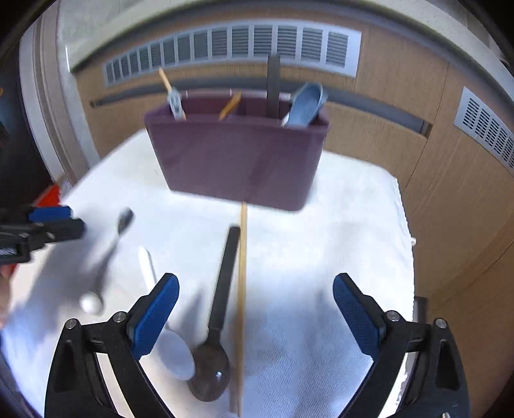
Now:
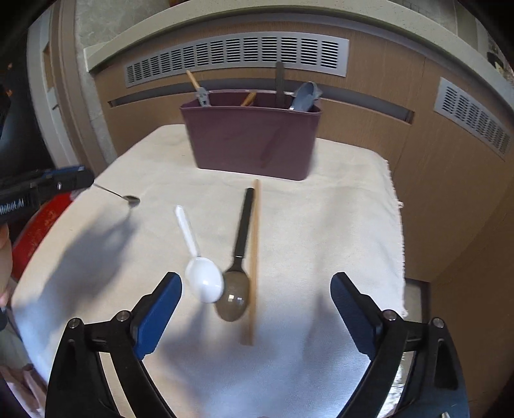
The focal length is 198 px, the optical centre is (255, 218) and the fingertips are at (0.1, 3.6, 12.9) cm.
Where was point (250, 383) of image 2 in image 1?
out of view
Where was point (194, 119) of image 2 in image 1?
[160, 137]
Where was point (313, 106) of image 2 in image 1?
[316, 118]
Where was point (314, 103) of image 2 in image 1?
[317, 113]
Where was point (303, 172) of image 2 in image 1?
[300, 201]
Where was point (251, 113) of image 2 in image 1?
[234, 129]
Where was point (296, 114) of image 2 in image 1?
[294, 132]
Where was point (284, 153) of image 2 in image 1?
[277, 180]
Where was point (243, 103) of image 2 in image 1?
[225, 109]
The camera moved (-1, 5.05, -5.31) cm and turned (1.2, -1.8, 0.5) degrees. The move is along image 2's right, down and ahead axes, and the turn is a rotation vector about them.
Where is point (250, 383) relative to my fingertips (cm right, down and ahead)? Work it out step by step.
In image 1: out of view, so can't triangulate
Depth by eye ≈ 10.9 cm
Right of the camera ≈ -0.4 cm
Down from the camera ≈ 12.3 cm
From the fingertips = (right, down, depth) - fingertips = (-0.4, 12.3, 10.9) - (0.1, 3.6, 12.9) = (-0.5, 8.7, -2.0) cm
Is that point where the fingertips would close? no
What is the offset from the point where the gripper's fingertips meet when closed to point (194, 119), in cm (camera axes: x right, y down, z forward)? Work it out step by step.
In image 1: (160, 137)
Lens distortion: too large to triangulate
Depth by eye ≈ 23.1 cm
Right of the camera ≈ -8.2 cm
Down from the camera ≈ -13.0 cm
From the fingertips = (right, down, depth) - fingertips = (-8.2, -13.0, 23.1) - (0.1, 3.6, 12.9) = (-8.3, -16.6, 10.2) cm
Is that point where the fingertips would close? no
